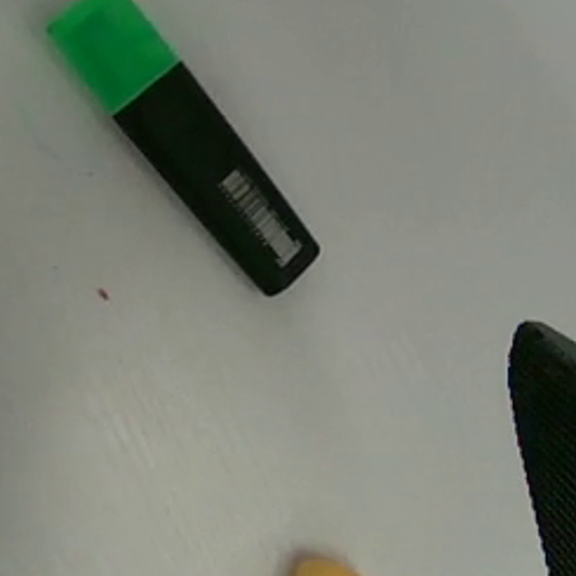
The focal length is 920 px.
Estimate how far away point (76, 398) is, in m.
0.260
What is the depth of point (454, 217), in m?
0.322
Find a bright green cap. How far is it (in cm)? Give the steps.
Pixel: (106, 38)
Edges: (79, 2), (145, 87)
Apparent span = sqrt((145 - 79)**2 + (87 - 2)**2) = 108 px
Actual span ~ 3.0 cm
Distance from the camera = focal length * actual span / apparent span = 920 * 3.0 / 108 = 25.6 cm
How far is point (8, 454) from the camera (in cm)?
25.0
